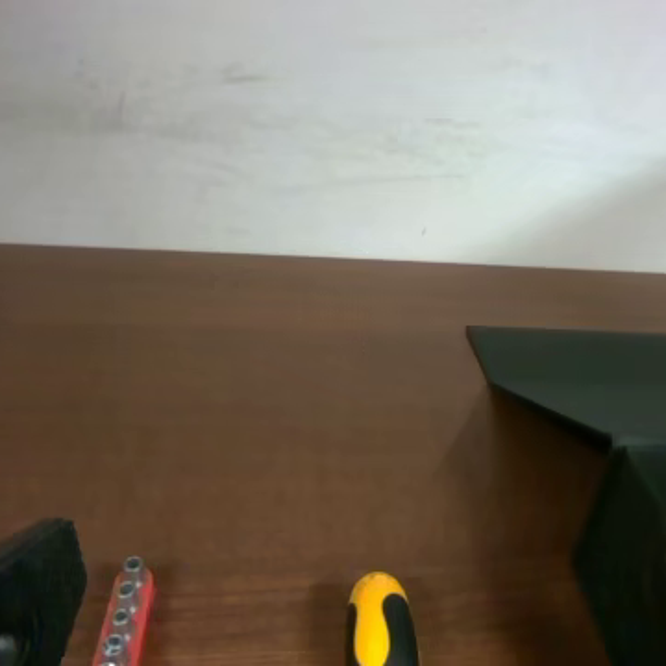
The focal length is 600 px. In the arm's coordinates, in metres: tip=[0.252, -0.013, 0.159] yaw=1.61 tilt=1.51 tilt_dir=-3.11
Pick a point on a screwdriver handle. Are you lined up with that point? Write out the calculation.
Screwdriver handle: at (382, 637)
Going straight down, the gripper lands: below the picture
Gap right in the picture: about 0.019 m
Gap up in the picture: about 0.078 m
Picture right, in the arm's axes = (cos(yaw), sin(yaw)) = (cos(1.61), sin(1.61)) = (-0.039, 0.999)
Picture up, in the arm's axes = (-sin(yaw), cos(yaw)) = (-0.999, -0.039)
Move = gap right * picture right + gap up * picture up = 0.019 * (-0.039, 0.999) + 0.078 * (-0.999, -0.039) = (-0.079, 0.016) m
New position = tip + move = (0.252, -0.013) + (-0.079, 0.016) = (0.173, 0.003) m
Length of the move = sqrt((-0.079)^2 + 0.016^2) = 0.081 m
Lined up (within 0.02 m)? 0.081 >= 0.02, so no
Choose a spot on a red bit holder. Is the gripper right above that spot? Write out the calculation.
Red bit holder: at (128, 618)
Going straight down, the gripper lands: below the picture
Gap right in the picture: about -0.084 m
Gap up in the picture: about 0.087 m
Picture right, in the arm's axes = (cos(yaw), sin(yaw)) = (cos(1.61), sin(1.61)) = (-0.039, 0.999)
Picture up, in the arm's axes = (-sin(yaw), cos(yaw)) = (-0.999, -0.039)
Move = gap right * picture right + gap up * picture up = -0.084 * (-0.039, 0.999) + 0.087 * (-0.999, -0.039) = (-0.084, -0.087) m
New position = tip + move = (0.252, -0.013) + (-0.084, -0.087) = (0.168, -0.100) m
Length of the move = sqrt((-0.084)^2 + (-0.087)^2) = 0.121 m
Lined up (within 0.02 m)? 0.121 >= 0.02, so no
